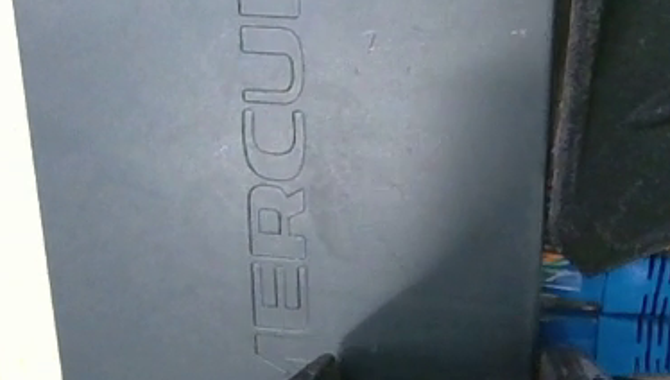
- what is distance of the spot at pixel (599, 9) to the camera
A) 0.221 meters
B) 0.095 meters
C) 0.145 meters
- B) 0.095 meters
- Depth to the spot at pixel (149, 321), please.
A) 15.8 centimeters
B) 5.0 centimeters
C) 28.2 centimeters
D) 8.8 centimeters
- A) 15.8 centimeters
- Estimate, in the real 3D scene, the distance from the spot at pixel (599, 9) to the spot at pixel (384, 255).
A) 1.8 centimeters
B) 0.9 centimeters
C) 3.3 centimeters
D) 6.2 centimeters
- D) 6.2 centimeters
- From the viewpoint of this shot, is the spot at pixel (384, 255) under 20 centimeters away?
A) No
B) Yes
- B) Yes
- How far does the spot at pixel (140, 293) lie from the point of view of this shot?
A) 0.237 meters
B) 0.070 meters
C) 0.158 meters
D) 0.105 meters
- C) 0.158 meters
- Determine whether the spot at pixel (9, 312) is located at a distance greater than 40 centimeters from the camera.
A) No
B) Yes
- A) No
